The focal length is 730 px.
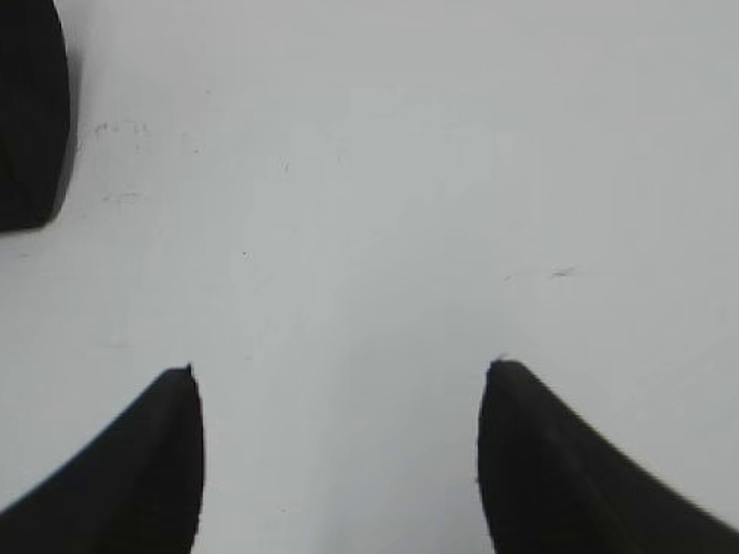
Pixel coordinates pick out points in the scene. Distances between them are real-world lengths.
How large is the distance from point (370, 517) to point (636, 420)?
0.426 ft

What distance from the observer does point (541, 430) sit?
9.6 centimetres

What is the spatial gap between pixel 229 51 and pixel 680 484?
0.36 m

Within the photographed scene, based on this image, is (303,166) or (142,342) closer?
(142,342)

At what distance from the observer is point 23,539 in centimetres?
7.2

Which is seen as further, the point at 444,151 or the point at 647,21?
the point at 647,21

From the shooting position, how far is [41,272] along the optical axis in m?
0.38

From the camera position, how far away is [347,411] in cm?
34.0

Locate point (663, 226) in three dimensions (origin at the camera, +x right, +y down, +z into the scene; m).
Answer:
(0.159, -0.028, 0.402)

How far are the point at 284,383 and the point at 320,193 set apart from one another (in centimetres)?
11.7

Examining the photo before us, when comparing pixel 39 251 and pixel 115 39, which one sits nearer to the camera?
pixel 39 251

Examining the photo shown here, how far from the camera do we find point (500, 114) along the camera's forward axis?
446mm

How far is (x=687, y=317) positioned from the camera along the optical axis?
0.37 m

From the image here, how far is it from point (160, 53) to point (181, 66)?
1.9 cm

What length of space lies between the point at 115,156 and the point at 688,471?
0.34 meters

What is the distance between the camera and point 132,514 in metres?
0.08

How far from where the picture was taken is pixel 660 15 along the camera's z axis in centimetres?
49.8

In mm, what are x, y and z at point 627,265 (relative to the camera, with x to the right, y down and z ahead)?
(135, -6, 388)

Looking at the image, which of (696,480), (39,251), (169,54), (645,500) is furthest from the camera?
(169,54)

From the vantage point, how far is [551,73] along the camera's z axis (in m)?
0.47

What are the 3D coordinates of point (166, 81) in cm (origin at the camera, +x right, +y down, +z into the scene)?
(-12.7, -12.2, 45.5)

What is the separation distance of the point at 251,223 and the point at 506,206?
5.55 inches

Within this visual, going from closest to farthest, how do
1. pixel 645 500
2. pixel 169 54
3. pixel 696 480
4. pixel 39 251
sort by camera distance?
pixel 645 500 → pixel 696 480 → pixel 39 251 → pixel 169 54
